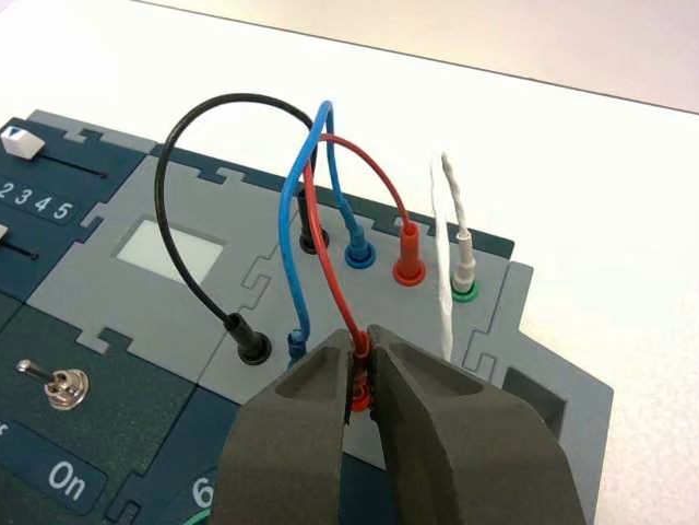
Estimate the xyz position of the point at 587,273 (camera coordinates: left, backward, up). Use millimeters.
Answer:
(-142, -284, -7)

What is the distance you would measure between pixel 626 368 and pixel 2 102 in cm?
53.2

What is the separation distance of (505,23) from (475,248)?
0.22 m

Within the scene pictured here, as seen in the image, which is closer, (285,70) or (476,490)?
(476,490)

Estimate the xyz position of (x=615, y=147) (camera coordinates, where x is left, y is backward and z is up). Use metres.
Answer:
(-0.184, -0.330, 0.080)

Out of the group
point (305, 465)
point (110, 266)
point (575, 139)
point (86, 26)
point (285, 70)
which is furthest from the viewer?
point (86, 26)

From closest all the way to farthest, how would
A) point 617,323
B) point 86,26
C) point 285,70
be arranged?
1. point 617,323
2. point 285,70
3. point 86,26

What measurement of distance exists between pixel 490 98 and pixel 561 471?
337mm

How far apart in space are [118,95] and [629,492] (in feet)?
1.49

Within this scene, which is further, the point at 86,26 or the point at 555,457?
the point at 86,26

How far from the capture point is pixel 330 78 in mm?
383

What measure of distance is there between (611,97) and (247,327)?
329 millimetres

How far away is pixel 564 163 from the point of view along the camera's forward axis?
325 millimetres

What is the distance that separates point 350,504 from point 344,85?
315 millimetres

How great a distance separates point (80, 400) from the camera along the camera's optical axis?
0.614ft

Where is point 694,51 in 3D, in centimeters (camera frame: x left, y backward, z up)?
(-22.2, -30.8, 13.6)

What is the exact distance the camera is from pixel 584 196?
310mm

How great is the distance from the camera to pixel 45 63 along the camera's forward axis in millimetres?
435

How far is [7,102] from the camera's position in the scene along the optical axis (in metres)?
0.41

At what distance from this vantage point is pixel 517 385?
0.19 m

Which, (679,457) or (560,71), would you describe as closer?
(679,457)

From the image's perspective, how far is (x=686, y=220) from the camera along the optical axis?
297mm

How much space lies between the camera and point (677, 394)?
0.25 metres
